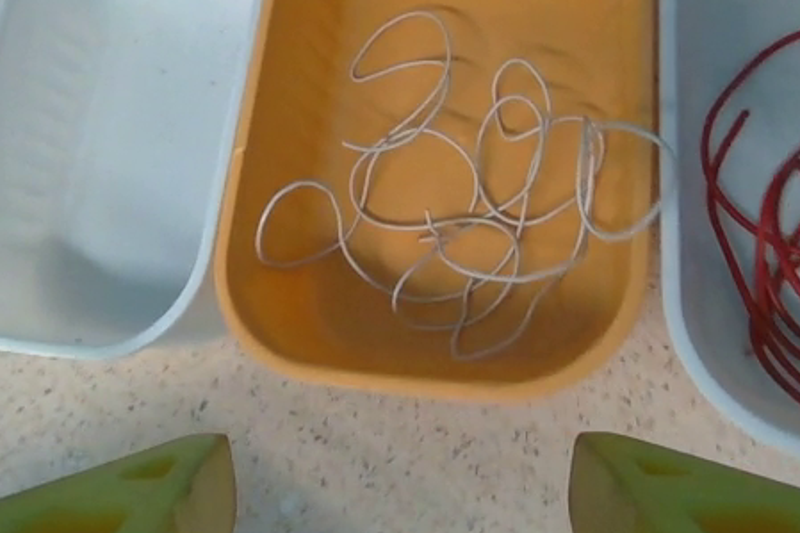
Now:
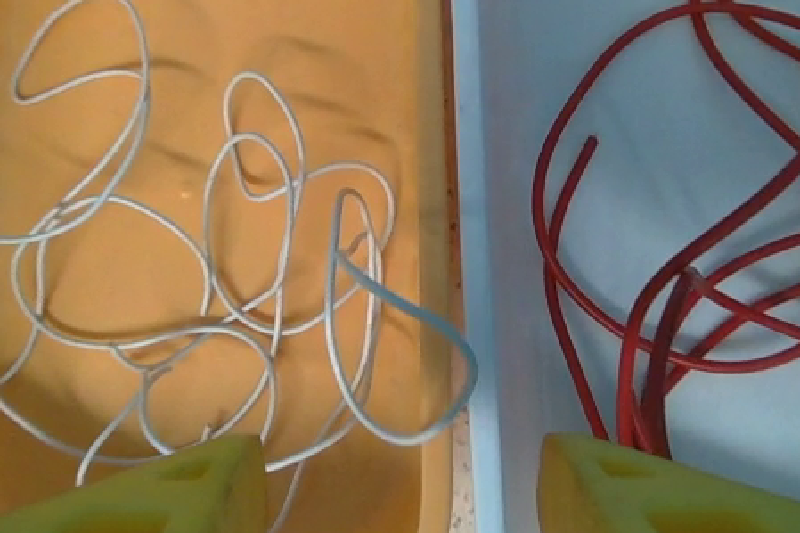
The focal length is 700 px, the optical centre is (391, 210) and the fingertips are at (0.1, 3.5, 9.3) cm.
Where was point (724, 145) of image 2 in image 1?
out of view
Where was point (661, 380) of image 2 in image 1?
[789, 259]
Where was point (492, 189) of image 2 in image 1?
[680, 133]
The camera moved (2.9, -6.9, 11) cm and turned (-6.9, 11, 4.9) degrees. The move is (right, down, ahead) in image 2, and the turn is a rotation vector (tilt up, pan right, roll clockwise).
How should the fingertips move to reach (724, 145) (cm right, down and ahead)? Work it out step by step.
Same point in image 1: out of view, so can't triangulate
Depth by eye ≈ 19.4 cm
Right of the camera = (x − centre x) × depth / focal length = (724 − 391) × 19.4 / 700 = 9.2 cm
Down from the camera = (y − centre y) × depth / focal length = (145 − 210) × 19.4 / 700 = -1.8 cm
From the fingertips = (right, down, depth) − fingertips = (9.2, -1.8, 19.4) − (0.1, 3.5, 9.3) = (9.1, -5.3, 10.1) cm
Between the fingers? no
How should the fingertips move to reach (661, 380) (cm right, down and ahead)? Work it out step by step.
Same point in image 1: (789, 259)
Lens distortion: small
With the camera's turn undone = (789, 259) rotated by (6.9, -11, -4.9) degrees = (626, 148)
Shift in y = 148 − 380 = -232 px
Pixels from centre = 148 − 210 = -62 px
Depth = (focal length × move down − pixels from centre × move ahead) / shift = (700 × (-6.9) − (-62) × 11) / (-232) = (-4830 − (-682)) / (-232) = -4148 / (-232) = 17.9 cm
Right of the camera = (x − centre x) × depth / focal length = (661 − 391) × 17.9 / 700 = 6.9 cm
Down from the camera = (y − centre y) × depth / focal length = (380 − 210) × 17.9 / 700 = 4.3 cm
From the fingertips = (right, down, depth) − fingertips = (6.9, 4.3, 17.9) − (0.1, 3.5, 9.3) = (6.8, 0.8, 8.6) cm
Between the fingers? no
